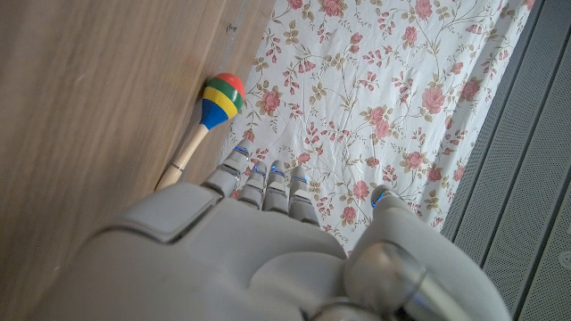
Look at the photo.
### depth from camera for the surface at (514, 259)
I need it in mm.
Looks like 1095 mm.

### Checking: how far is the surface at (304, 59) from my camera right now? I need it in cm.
Roughly 60.9 cm.

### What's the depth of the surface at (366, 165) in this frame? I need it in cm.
Looks like 66.1 cm.

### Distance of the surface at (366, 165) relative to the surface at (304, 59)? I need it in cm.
Around 37.3 cm.

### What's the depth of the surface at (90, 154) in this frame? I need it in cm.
The depth is 13.3 cm.

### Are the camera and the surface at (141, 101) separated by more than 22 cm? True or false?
false

